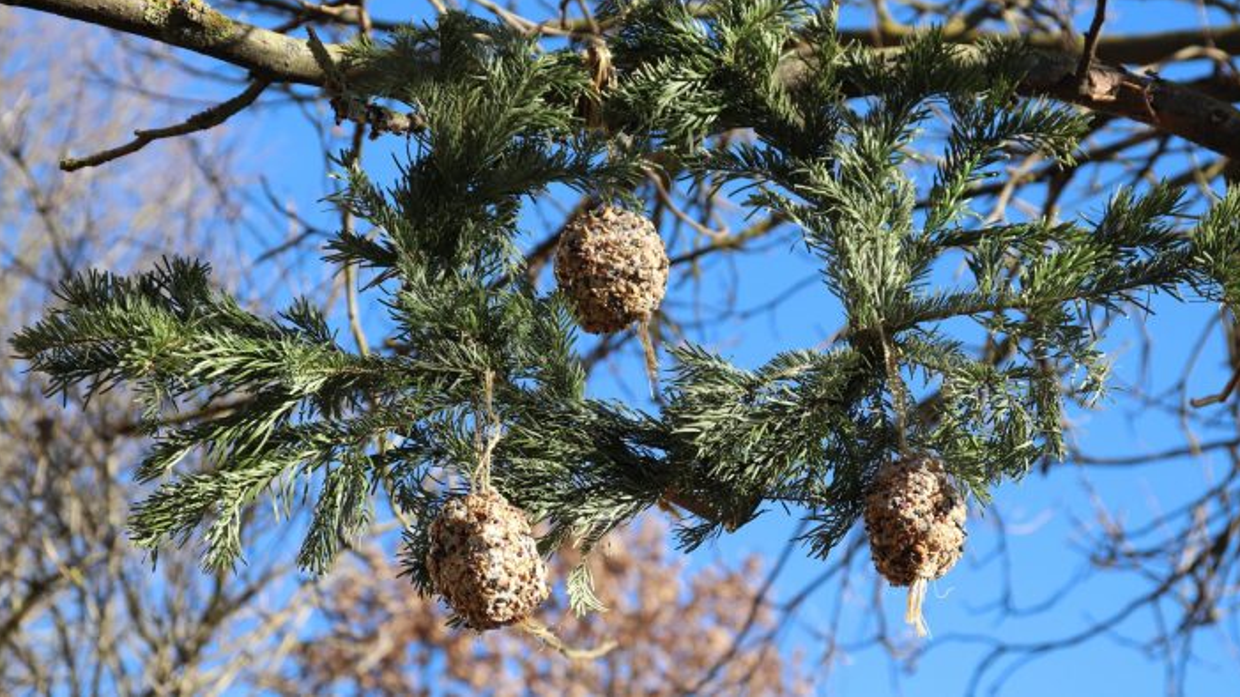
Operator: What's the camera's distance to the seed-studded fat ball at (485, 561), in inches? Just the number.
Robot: 43.6
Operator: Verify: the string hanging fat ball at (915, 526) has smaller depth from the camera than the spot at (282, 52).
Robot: Yes
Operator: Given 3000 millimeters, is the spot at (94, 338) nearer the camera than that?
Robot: Yes
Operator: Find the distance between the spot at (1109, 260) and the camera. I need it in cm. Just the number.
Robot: 120.6
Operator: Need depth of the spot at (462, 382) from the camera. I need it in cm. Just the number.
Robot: 118.2
